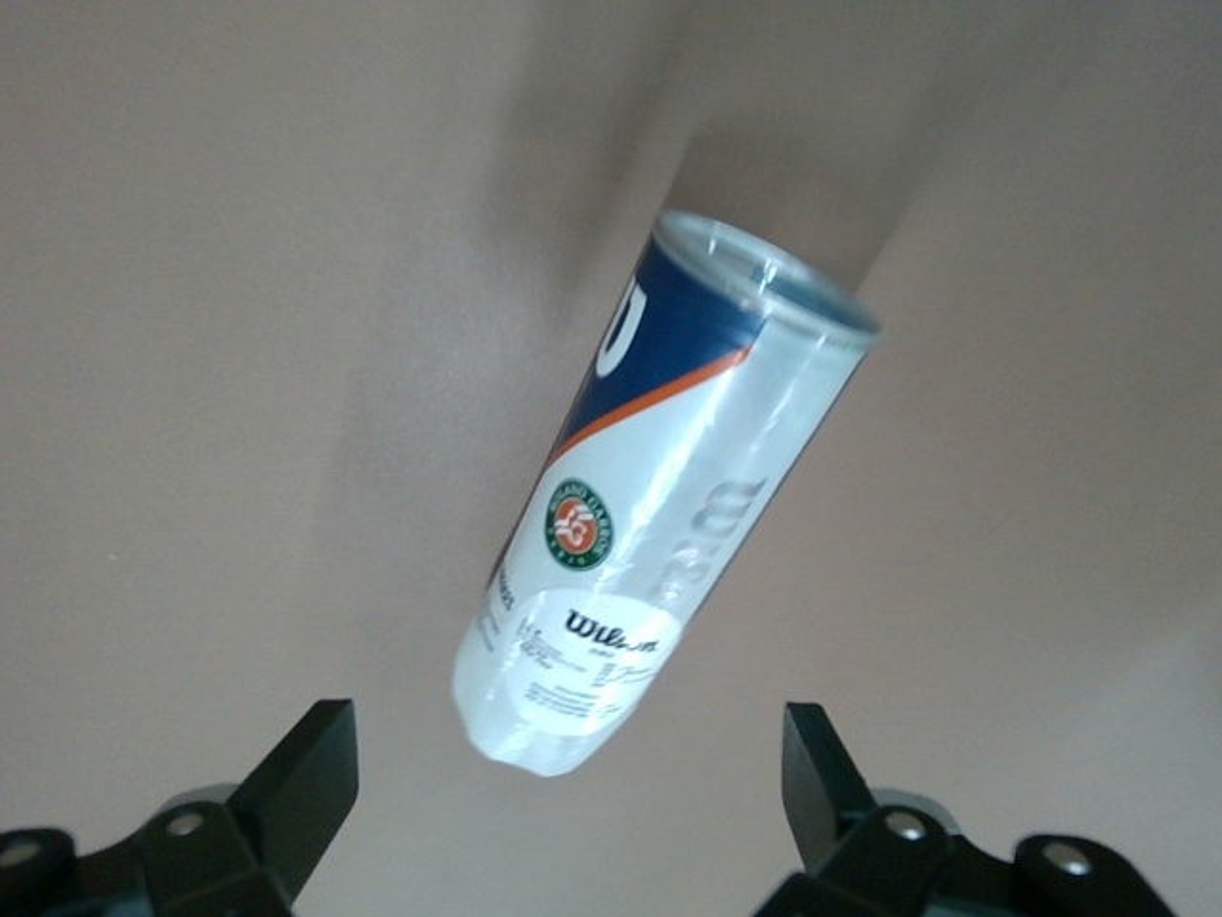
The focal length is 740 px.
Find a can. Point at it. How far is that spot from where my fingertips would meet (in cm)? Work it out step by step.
Where the fingertips would meet: at (570, 746), depth ≈ 16.4 cm
Can: at (732, 344), depth ≈ 19.9 cm
Ahead = object depth − fingertip depth = 19.9 − 16.4 = 3.5 cm
Right of the fingertips ≈ 4.1 cm
Down from the fingertips ≈ -9.5 cm
Total distance = √(ahead² + right² + down²) = √(3.5² + 4.1² + (-9.5)²) = 10.9 cm
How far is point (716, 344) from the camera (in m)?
0.199
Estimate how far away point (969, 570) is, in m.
0.320
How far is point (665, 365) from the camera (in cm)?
20.6
